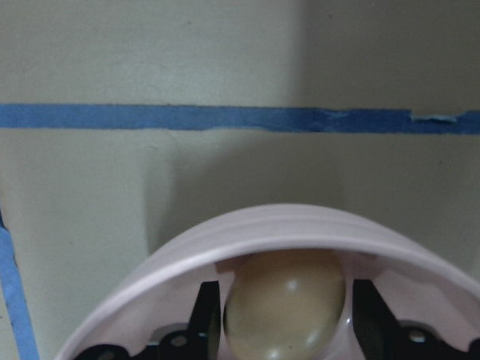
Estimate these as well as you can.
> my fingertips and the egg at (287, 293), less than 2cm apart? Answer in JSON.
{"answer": false}
